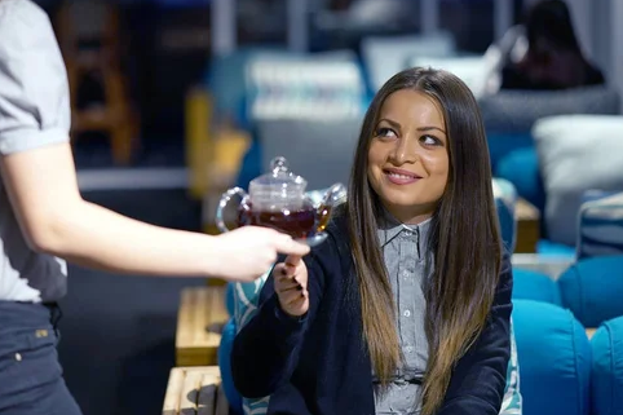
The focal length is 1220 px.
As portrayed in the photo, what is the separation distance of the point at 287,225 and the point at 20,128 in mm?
392

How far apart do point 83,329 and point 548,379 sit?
3417 millimetres

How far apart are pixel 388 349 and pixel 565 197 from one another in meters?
2.73

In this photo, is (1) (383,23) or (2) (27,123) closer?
(2) (27,123)

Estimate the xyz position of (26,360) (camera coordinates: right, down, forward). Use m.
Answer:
(-0.35, 0.19, 1.51)

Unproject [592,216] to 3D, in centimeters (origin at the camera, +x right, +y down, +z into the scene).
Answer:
(78, 3, 341)

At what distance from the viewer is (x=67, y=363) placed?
192 inches

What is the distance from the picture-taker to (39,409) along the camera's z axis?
1.51 meters

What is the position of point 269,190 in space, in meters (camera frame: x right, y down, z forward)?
(-0.06, -0.02, 1.66)

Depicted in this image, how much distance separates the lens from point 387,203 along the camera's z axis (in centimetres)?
229

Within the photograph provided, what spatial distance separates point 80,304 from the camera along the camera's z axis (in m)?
6.04

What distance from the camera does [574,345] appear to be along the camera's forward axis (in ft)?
8.21

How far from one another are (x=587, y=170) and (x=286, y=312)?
2931mm

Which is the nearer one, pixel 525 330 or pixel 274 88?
pixel 525 330

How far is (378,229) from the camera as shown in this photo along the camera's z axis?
229 cm

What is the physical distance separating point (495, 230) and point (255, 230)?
85cm

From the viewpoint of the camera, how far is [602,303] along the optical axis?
302 cm

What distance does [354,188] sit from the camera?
2.29 metres

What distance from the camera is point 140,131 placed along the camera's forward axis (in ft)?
36.7

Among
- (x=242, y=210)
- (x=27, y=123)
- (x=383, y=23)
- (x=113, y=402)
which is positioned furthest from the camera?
(x=383, y=23)

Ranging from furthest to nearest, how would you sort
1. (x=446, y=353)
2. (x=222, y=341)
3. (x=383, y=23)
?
(x=383, y=23) > (x=222, y=341) > (x=446, y=353)

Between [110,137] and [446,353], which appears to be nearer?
[446,353]

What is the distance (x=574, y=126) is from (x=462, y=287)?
284 cm
